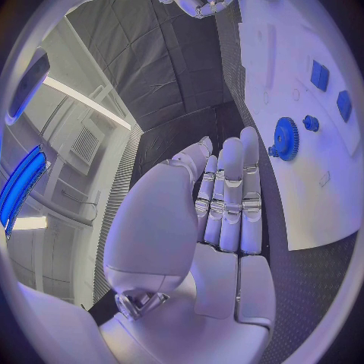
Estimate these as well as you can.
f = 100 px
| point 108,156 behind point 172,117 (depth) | 37 cm |
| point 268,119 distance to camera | 16 cm |
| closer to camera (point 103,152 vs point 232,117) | point 232,117 |
